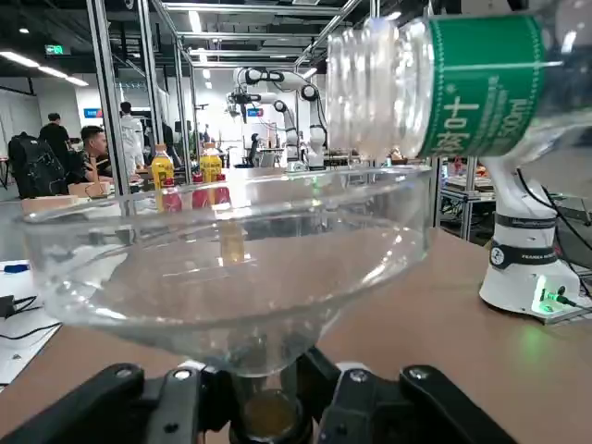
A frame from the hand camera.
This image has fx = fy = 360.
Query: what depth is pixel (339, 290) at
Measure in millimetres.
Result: 99 millimetres.
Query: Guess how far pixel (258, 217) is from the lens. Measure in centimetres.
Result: 9.1 centimetres.
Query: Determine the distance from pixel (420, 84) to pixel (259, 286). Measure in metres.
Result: 0.118 metres.
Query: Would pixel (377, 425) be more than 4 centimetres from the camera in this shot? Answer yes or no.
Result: Yes.
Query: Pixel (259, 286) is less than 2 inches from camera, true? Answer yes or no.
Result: No.
